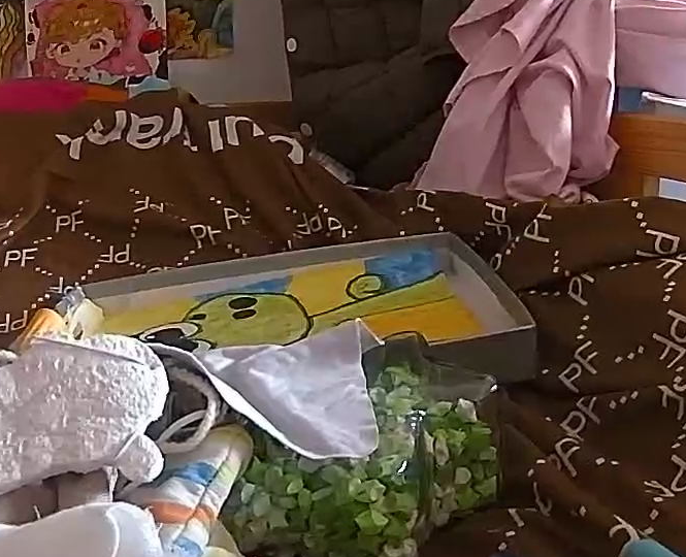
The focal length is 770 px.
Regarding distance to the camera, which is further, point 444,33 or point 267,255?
point 444,33

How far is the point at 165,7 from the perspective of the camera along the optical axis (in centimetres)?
131.8

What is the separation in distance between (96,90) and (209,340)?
52.2 cm

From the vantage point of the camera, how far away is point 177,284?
712 mm

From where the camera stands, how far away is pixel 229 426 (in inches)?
13.16

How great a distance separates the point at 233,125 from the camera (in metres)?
0.918

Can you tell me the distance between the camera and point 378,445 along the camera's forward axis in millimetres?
333

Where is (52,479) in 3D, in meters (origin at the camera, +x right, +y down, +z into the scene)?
(-0.124, 0.085, 0.303)

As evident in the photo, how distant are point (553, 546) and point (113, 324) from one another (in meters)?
0.464

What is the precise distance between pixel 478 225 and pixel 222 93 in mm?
832

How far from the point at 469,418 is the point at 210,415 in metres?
0.138

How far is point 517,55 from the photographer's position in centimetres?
71.4

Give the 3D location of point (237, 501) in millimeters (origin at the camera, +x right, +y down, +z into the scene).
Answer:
(-49, 106, 351)

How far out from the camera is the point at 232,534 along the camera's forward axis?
0.350m

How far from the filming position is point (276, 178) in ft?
2.796

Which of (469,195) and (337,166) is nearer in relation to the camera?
(469,195)

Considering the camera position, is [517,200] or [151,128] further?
[151,128]
